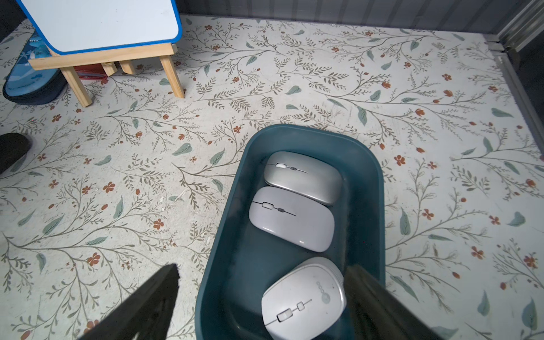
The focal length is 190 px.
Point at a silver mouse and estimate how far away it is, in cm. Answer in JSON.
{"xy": [303, 176], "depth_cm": 26.1}
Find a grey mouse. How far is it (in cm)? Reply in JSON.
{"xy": [291, 219], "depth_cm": 23.8}
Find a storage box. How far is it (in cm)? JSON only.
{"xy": [294, 138], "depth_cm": 27.1}
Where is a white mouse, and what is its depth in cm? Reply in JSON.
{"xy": [305, 297], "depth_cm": 19.7}
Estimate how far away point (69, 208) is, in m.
0.286
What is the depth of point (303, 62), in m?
0.396
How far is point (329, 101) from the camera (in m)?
0.350
